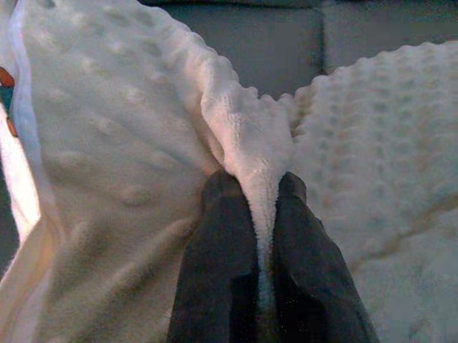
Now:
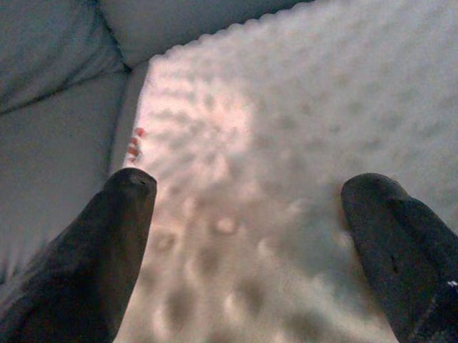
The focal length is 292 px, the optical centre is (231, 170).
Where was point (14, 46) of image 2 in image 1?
out of view
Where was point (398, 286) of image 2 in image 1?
on the gripper
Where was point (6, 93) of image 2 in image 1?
out of view
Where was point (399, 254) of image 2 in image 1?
on the gripper
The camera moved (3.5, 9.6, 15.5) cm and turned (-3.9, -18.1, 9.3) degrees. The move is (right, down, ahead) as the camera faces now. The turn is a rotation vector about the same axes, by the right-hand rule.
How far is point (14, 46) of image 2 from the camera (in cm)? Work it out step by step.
Match in image 1: out of view, so can't triangulate
Depth by eye ≈ 34.5 cm
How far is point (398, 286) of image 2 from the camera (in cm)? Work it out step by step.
Match in image 1: it moves with the camera, so can't triangulate
Depth by eye ≈ 6.9 cm
